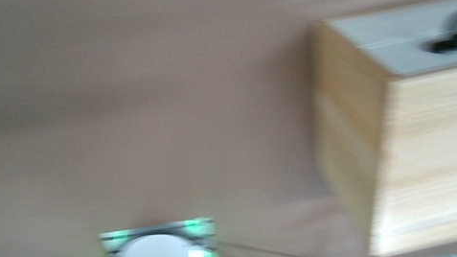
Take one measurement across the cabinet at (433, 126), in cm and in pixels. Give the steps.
Real span ≈ 31.6 cm
Opposite edges: (409, 5), (456, 242)
Apparent span = √((456 − 409)² + (242 − 5)²) = 242 px
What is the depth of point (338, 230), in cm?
76.9
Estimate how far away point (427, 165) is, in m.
0.402
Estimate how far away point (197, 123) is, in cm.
56.7
